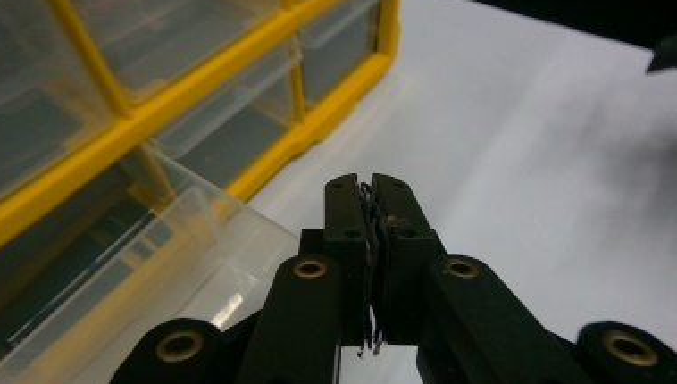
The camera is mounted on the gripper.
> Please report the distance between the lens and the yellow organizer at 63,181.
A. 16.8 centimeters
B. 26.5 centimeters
A
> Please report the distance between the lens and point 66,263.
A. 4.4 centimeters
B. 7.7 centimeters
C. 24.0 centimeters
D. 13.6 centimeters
C
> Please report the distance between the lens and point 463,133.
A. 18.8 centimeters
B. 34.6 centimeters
B
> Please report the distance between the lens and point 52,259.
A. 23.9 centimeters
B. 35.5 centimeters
A
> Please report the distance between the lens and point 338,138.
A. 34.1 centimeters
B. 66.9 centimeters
A
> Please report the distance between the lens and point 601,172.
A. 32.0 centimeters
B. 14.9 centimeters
A
